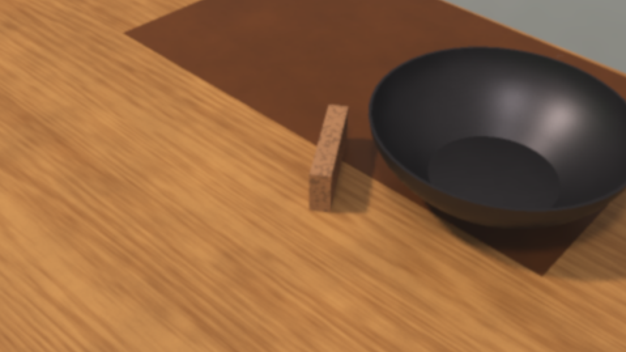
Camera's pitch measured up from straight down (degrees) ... 50 deg
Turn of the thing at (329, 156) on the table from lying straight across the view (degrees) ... 80 deg
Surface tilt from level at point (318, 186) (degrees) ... 90 deg
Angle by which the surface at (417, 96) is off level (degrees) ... 50 deg
